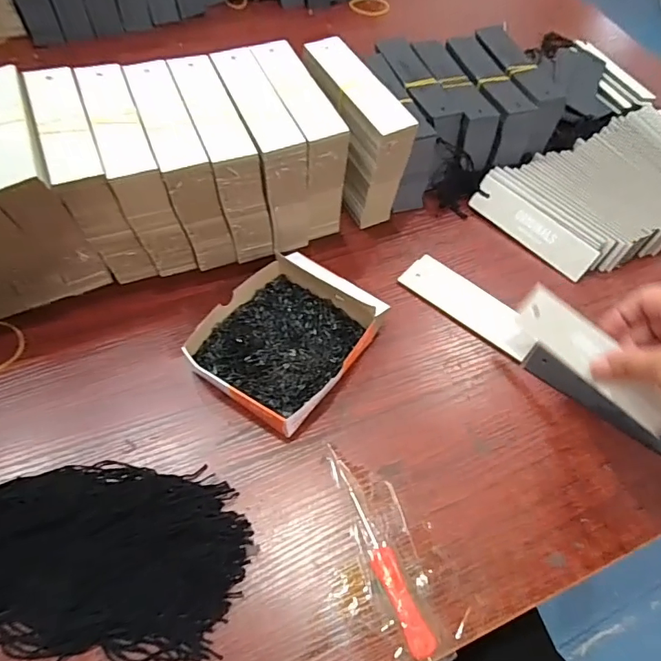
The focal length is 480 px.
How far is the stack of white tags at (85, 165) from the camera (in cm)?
37.7
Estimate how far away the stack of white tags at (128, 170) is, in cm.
38.3
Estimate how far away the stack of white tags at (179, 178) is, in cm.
38.6
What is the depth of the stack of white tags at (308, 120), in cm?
41.7
